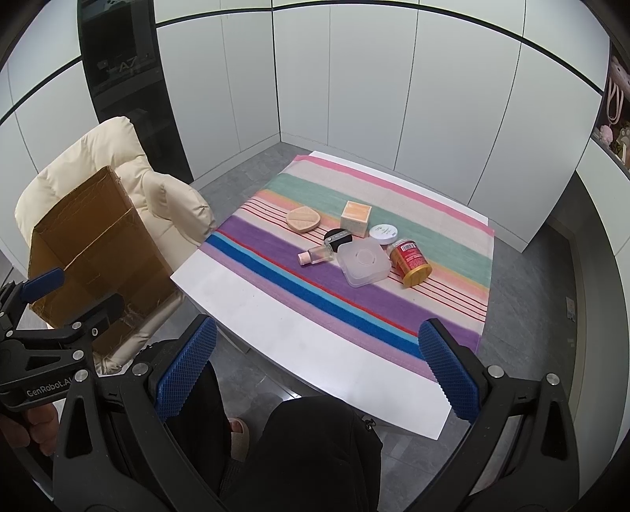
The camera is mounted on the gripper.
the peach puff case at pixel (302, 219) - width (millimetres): 68
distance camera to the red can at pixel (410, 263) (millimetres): 380
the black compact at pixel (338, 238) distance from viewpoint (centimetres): 46.0
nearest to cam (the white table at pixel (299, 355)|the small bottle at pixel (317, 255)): white table
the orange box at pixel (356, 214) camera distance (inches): 18.2
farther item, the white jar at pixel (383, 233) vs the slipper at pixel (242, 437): slipper
